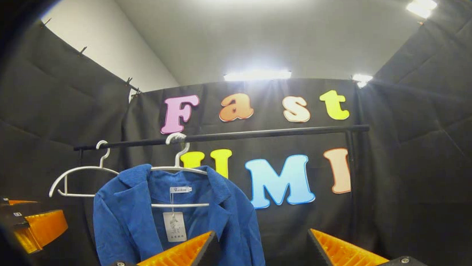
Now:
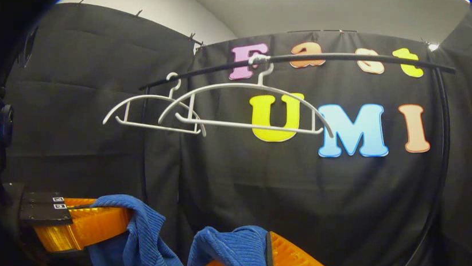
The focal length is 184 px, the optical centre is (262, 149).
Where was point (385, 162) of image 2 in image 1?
[313, 206]
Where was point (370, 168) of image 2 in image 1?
[300, 214]
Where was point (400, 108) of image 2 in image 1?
[325, 154]
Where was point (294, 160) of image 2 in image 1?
hidden
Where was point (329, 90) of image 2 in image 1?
[256, 144]
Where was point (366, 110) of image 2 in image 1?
[291, 161]
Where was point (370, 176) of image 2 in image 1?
[301, 220]
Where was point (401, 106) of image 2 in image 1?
[326, 152]
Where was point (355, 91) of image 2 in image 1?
[280, 143]
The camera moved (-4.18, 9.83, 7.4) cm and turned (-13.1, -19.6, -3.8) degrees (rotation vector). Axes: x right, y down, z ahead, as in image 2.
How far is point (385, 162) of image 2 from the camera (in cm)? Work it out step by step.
Match in image 1: (313, 206)
Lens distortion: too large to triangulate
Depth: about 75.9 cm
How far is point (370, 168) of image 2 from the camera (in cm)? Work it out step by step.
Match in image 1: (300, 214)
Lens distortion: too large to triangulate
Depth: about 78.3 cm
